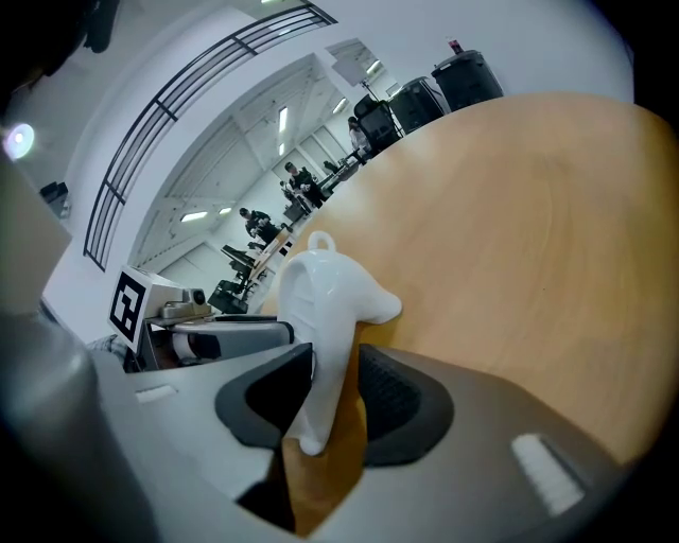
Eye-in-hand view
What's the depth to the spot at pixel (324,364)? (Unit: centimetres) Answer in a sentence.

Judging by eye, the spot at pixel (324,364) is 10.3 centimetres from the camera.

